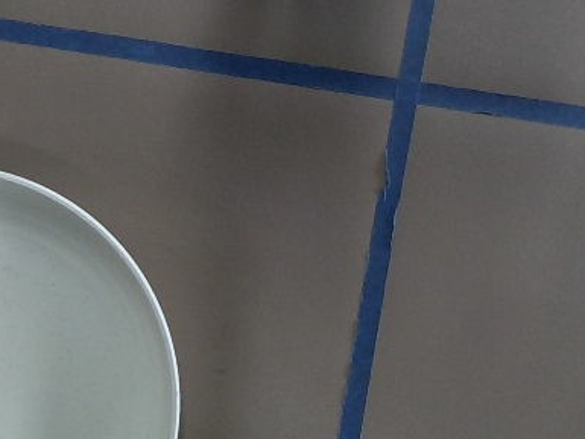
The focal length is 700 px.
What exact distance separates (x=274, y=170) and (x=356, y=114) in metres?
0.04

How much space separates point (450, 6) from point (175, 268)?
0.17m

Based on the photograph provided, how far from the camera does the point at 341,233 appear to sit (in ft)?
1.05

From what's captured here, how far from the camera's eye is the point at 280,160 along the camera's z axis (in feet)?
1.05

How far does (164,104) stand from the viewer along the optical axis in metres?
0.32

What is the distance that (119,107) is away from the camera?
32.2 centimetres

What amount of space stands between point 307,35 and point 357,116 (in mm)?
43

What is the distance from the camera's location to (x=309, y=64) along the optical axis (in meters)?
0.32

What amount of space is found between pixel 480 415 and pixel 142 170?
0.19 meters

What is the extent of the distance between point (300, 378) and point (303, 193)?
3.36 inches

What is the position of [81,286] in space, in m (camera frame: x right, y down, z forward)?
(-0.096, 0.031, 0.319)

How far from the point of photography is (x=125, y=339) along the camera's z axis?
317 mm

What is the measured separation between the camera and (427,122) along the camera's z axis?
0.32 metres

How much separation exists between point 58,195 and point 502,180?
0.646 ft

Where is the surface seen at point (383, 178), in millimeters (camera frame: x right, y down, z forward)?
(41, -19, 318)

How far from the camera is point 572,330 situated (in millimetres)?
319

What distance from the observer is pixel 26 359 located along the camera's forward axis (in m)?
0.33

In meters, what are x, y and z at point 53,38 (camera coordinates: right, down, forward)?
(-0.110, -0.083, 0.320)
